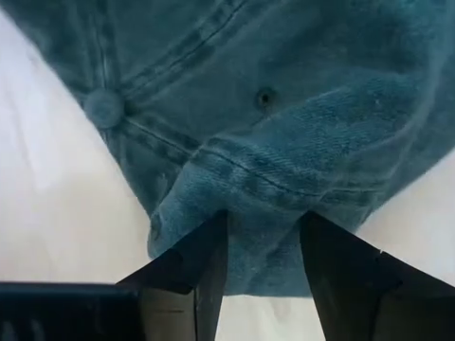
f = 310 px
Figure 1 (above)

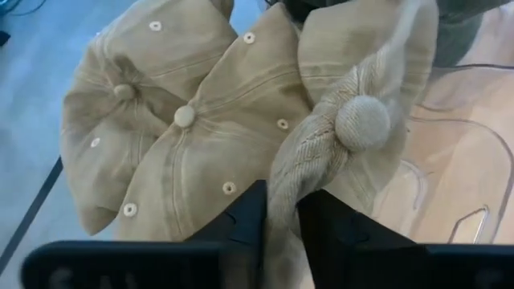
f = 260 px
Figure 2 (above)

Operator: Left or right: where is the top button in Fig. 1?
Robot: Left.
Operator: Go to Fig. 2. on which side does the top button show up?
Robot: Right.
